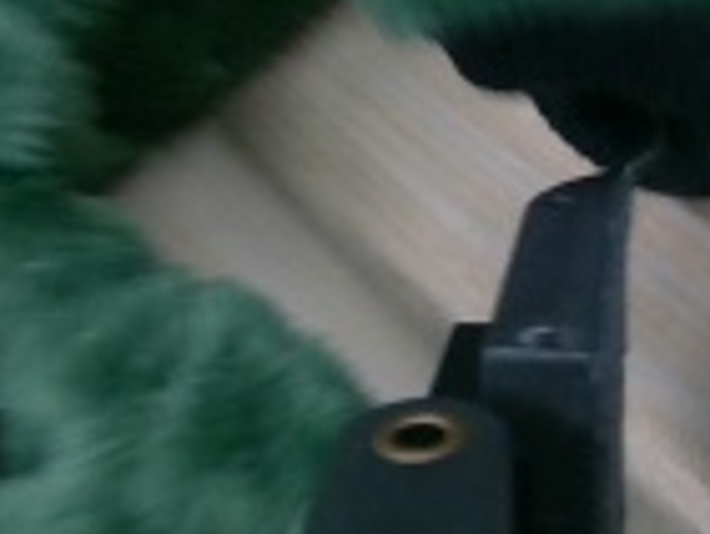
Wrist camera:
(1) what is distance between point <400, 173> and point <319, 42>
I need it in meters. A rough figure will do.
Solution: About 0.02 m
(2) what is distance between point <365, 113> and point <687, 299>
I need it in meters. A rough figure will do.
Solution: About 0.05 m
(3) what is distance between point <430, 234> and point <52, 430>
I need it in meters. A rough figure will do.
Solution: About 0.05 m
